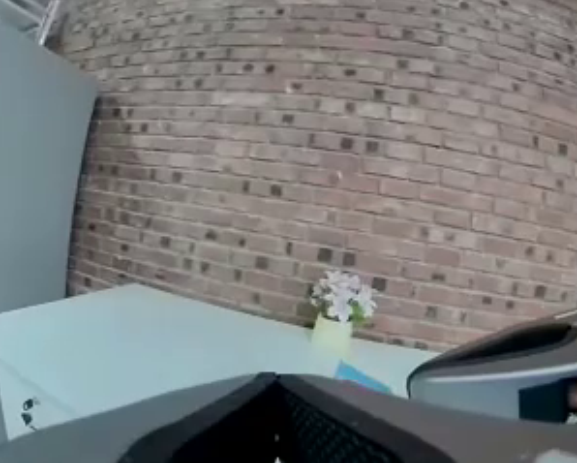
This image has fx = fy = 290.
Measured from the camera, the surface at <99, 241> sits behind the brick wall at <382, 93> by 13.9 centimeters.
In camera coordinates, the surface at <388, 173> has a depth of 84.5 centimeters.
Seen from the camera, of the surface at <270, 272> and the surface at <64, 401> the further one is the surface at <270, 272>.
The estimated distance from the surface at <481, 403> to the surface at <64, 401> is 48.3 centimeters.
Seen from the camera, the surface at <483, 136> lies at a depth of 80.1 centimeters.
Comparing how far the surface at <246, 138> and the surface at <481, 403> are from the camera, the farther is the surface at <246, 138>.
